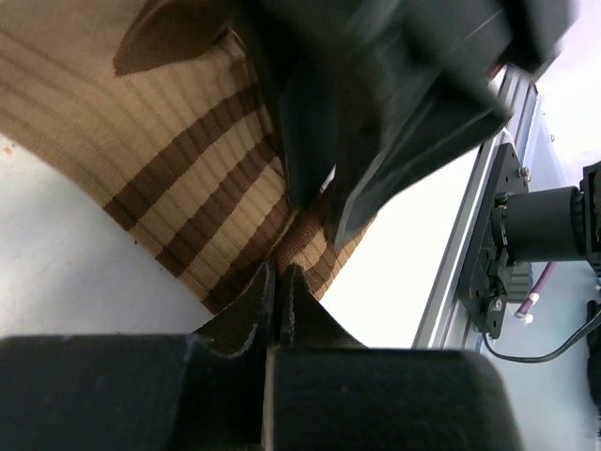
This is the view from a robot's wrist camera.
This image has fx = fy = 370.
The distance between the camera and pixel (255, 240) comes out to 0.154 m.
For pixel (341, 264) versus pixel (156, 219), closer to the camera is pixel (156, 219).
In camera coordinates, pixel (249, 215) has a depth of 0.153 m.
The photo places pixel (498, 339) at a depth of 0.327 m.
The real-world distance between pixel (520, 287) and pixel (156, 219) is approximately 0.374 m.
